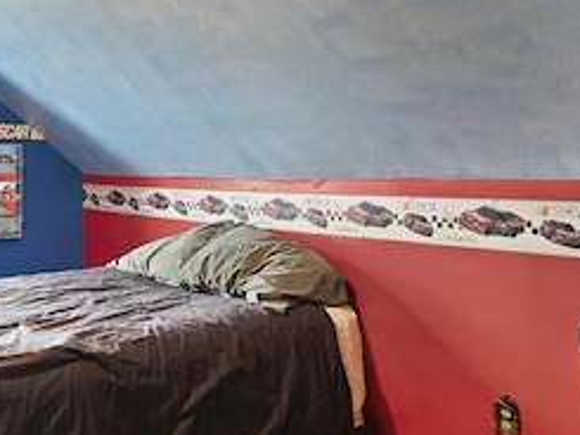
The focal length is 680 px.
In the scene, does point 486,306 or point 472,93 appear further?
point 486,306

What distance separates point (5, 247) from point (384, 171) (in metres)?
2.89

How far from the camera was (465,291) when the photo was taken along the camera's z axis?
2.71 metres

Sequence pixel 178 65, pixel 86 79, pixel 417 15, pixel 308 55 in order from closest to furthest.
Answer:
pixel 417 15, pixel 308 55, pixel 178 65, pixel 86 79

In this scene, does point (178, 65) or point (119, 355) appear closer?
point (119, 355)

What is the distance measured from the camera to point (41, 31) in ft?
10.5

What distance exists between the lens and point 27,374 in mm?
1972

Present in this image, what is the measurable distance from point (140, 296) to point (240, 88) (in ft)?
3.34

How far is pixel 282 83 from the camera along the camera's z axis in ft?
8.70

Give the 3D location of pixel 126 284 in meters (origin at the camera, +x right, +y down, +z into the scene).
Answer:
(-0.81, 0.33, 3.27)

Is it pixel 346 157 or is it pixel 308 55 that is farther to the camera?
pixel 346 157

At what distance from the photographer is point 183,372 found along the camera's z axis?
233 centimetres

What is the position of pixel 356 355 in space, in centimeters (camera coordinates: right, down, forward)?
(25, 57, 293)

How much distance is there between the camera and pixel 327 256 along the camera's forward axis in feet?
10.5

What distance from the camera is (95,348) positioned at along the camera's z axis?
2.16 meters

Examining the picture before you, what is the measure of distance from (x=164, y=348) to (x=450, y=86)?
4.20ft

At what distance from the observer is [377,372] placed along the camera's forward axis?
9.86ft

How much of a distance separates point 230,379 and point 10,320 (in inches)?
34.0

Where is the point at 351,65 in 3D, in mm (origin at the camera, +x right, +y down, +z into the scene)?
(197, -528, 2367)

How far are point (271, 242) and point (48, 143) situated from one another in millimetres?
2280

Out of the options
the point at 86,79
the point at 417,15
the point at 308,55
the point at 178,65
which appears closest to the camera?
the point at 417,15

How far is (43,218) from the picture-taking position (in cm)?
467

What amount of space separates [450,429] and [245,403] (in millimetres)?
824
